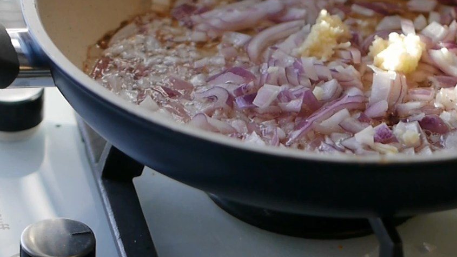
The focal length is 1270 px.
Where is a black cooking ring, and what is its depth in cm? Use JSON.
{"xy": [298, 222], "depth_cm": 50.8}
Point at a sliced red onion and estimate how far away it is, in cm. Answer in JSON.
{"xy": [237, 15], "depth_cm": 57.4}
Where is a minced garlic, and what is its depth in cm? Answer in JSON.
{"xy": [323, 37], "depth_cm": 54.4}
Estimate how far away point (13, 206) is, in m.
0.51
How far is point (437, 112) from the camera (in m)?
0.52
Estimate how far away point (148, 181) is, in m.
0.54
